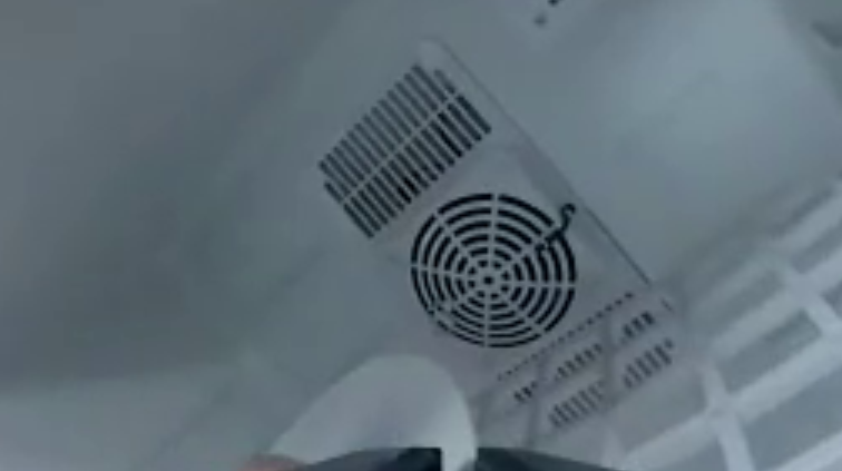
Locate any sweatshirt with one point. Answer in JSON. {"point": null}
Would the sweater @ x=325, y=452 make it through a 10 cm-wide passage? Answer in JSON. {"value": null}
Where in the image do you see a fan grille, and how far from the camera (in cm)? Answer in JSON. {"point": [486, 262], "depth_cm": 24}
